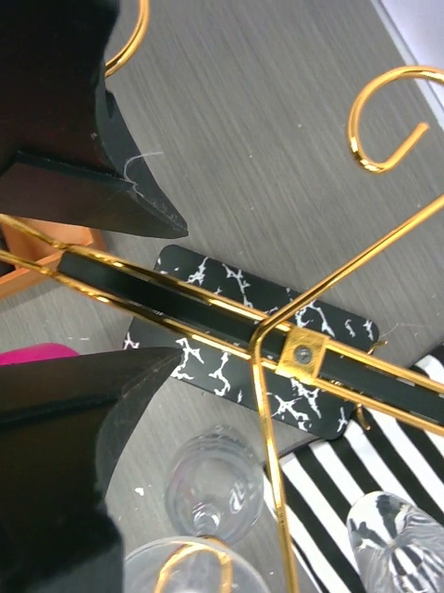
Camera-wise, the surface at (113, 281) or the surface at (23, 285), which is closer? The surface at (113, 281)
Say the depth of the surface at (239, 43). 0.457 m
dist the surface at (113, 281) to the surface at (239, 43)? 0.443 m
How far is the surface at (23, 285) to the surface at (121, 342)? 0.133 m
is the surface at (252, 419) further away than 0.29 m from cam Yes
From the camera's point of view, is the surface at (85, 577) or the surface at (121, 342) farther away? The surface at (121, 342)
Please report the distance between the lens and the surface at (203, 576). 0.138 m
